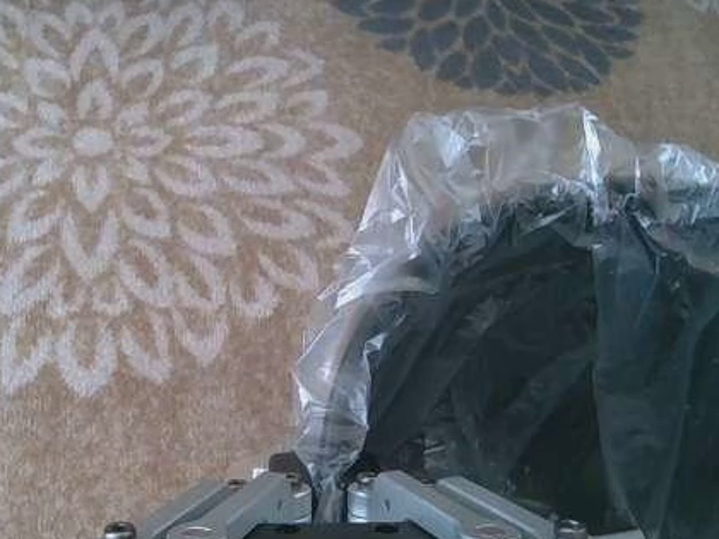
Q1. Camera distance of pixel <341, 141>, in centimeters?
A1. about 60.3 cm

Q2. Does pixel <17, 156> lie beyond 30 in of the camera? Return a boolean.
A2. false

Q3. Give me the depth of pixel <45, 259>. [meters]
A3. about 0.478 m

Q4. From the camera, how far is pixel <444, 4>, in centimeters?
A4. about 73.1 cm

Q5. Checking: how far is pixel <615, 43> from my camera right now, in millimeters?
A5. about 759 mm

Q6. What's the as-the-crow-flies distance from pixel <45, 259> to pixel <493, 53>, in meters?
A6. about 0.479 m

